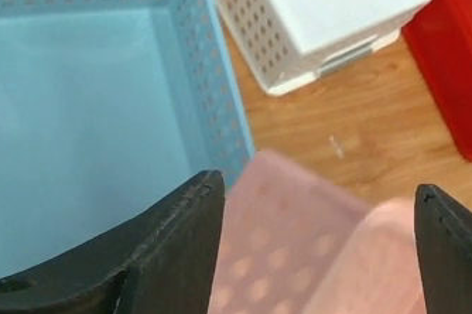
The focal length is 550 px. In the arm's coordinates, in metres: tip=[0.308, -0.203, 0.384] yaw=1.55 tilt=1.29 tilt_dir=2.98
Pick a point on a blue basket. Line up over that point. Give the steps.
Blue basket: pixel (67, 81)
Going straight down, the gripper lands at: (125, 288)
Gap right in the picture ≈ -0.075 m
Gap up in the picture ≈ 0.157 m
Picture right, in the arm's axes = (cos(yaw), sin(yaw)) = (cos(1.55), sin(1.55)) = (0.021, 1.000)
Picture up, in the arm's axes = (-sin(yaw), cos(yaw)) = (-1.000, 0.021)
Move = gap right × picture right + gap up × picture up = -0.075 × (0.021, 1.000) + 0.157 × (-1.000, 0.021) = (-0.159, -0.072) m
New position = tip + move = (0.308, -0.203) + (-0.159, -0.072) = (0.149, -0.275) m
Length of the move = √((-0.159)² + (-0.072)²) = 0.175 m
Lined up before the move (within 0.02 m)? 0.175 ≥ 0.02, so no
